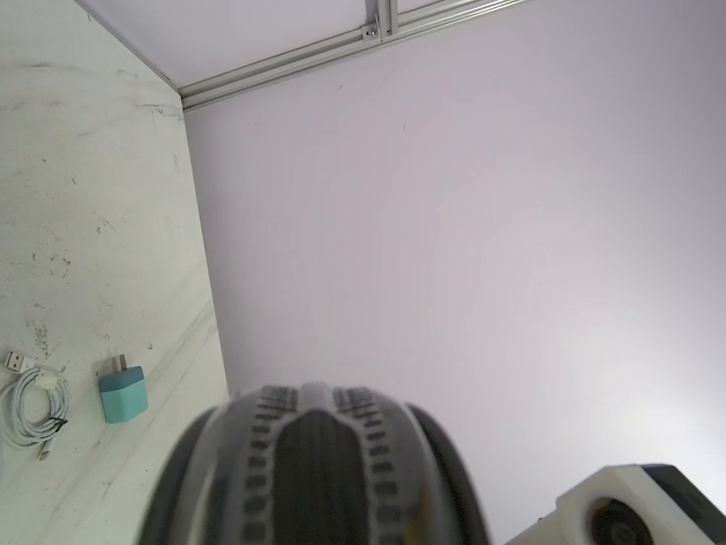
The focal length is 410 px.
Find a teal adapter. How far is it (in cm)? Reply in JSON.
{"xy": [123, 385], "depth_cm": 42.0}
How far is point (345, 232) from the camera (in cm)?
73.8
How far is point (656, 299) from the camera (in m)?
0.64
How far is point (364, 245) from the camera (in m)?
0.73
